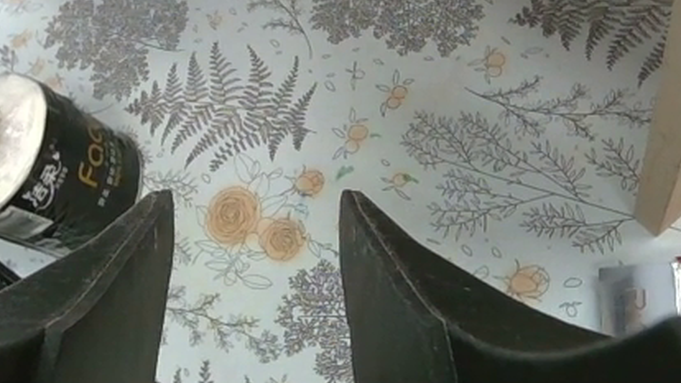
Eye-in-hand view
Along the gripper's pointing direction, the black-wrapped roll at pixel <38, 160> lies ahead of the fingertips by 14.8 centimetres.
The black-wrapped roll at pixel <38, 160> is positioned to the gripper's left.
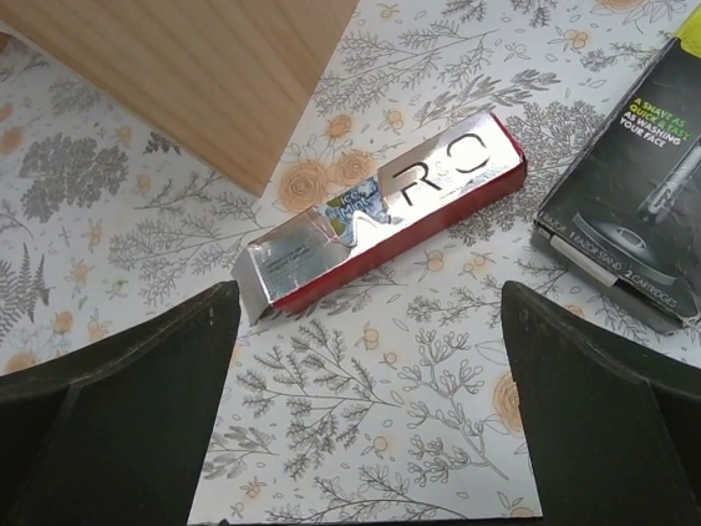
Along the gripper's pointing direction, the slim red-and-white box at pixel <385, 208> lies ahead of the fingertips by 13.3 centimetres.
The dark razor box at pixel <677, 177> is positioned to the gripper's right.
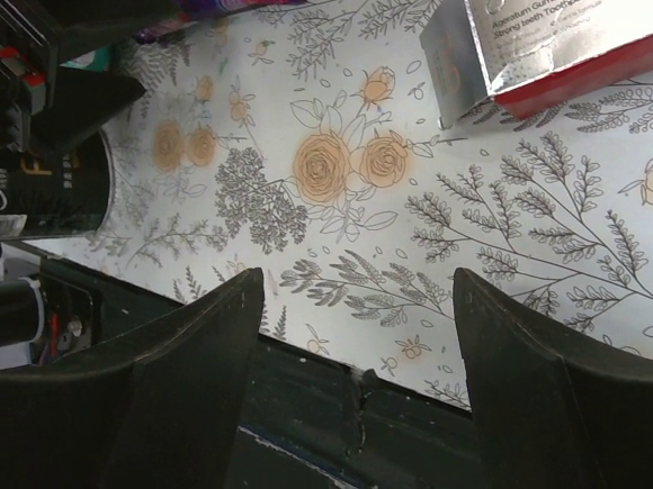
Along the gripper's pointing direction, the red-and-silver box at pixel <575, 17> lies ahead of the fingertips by 6.2 centimetres.
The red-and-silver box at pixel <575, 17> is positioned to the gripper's right.
